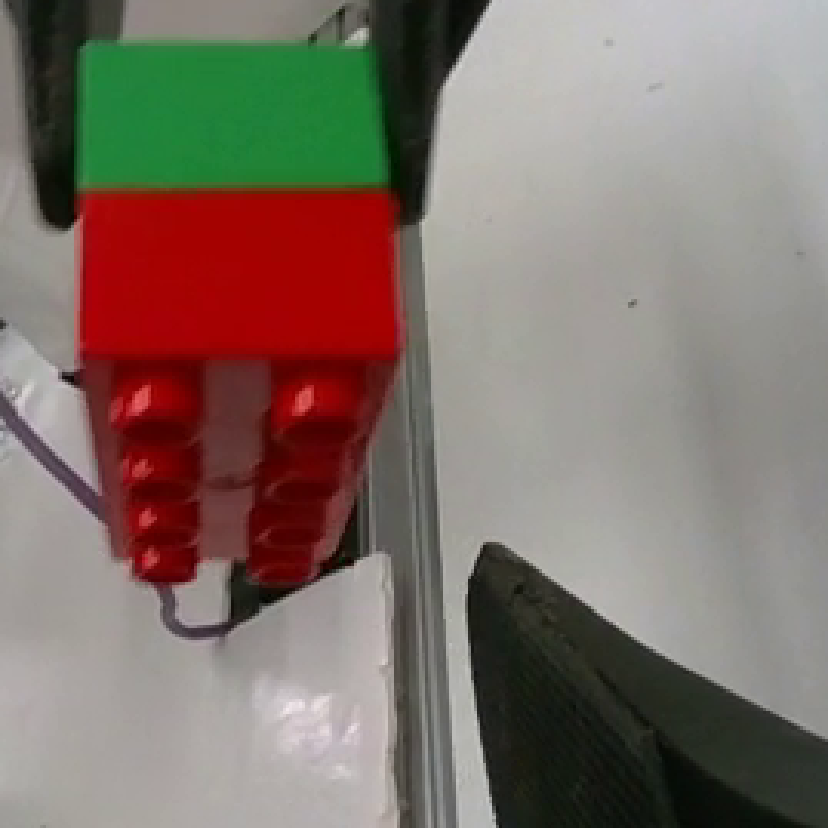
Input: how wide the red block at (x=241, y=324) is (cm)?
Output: 3.0
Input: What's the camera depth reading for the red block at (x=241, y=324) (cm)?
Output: 11.5
